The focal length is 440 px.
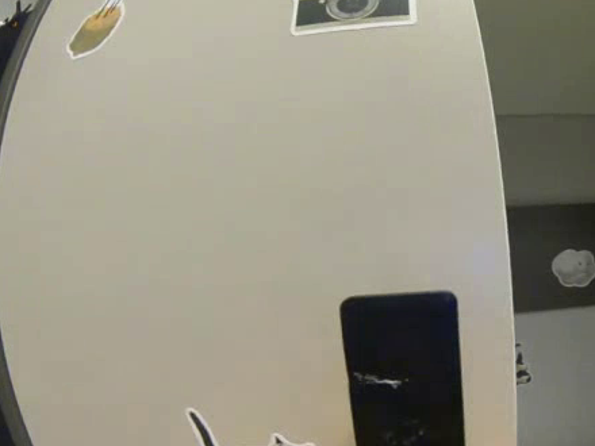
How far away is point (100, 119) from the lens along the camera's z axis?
0.628 ft

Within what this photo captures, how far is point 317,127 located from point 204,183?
1.94 inches

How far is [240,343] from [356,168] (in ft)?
0.275

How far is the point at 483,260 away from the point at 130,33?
0.685 ft

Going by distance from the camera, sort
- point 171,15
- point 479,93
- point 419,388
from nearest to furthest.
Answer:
point 419,388, point 479,93, point 171,15

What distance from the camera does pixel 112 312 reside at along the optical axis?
0.176 meters

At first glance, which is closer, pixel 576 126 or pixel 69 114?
pixel 69 114

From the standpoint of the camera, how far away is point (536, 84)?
324 mm

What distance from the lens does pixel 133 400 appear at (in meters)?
0.170

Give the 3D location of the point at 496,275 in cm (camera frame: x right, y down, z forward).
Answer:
(6.4, 1.9, 12.8)

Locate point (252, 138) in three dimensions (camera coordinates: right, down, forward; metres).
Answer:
(-0.018, -0.036, 0.162)

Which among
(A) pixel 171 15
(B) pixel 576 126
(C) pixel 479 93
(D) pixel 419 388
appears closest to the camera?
(D) pixel 419 388

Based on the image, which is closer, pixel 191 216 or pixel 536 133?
pixel 191 216

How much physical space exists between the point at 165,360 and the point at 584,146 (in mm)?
451

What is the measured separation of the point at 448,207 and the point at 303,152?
56 mm

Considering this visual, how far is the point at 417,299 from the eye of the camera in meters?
0.106

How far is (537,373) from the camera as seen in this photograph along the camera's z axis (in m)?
0.376

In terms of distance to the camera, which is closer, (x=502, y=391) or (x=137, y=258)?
(x=502, y=391)

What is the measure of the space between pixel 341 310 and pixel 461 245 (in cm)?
5.0

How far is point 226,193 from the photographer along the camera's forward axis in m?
0.163

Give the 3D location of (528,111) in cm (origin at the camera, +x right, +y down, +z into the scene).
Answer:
(23.4, -14.2, 39.7)

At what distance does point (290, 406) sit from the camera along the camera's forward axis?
0.482 ft

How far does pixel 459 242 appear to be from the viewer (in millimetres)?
134
